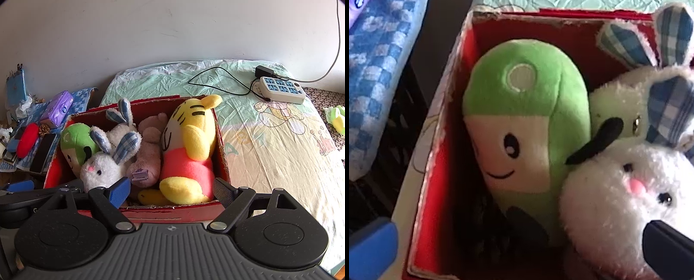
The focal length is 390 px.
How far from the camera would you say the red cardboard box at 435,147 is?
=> 205 millimetres
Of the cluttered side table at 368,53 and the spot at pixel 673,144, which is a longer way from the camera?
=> the cluttered side table at 368,53
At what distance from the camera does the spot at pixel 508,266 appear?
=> 271 millimetres
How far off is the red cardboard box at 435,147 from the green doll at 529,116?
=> 53 millimetres
